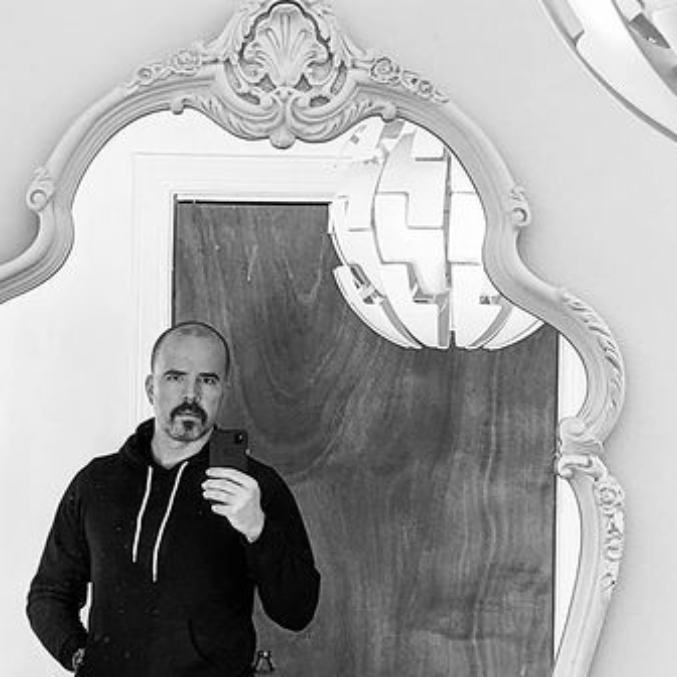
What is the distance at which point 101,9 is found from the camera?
197cm

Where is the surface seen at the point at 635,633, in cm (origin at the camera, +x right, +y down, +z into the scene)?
(37, 37, 188)

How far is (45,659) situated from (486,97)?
0.89 metres

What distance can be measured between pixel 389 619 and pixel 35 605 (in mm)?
436

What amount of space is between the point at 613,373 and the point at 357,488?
0.35 metres

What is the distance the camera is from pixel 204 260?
191 centimetres

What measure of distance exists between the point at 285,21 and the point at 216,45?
0.09 metres

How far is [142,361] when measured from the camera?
190 centimetres

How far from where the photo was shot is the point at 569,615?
6.09 ft

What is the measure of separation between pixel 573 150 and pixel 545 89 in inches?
3.3

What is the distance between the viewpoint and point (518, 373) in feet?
6.22

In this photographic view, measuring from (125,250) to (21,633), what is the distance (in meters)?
0.49

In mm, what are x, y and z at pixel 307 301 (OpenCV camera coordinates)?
(-38, -46, 1898)

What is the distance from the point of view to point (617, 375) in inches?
74.0

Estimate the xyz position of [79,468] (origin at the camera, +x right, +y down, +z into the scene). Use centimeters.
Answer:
(-32, 16, 189)

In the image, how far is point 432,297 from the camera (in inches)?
74.8

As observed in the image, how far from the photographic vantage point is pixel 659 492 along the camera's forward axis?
190 cm

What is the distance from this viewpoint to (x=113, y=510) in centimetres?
188
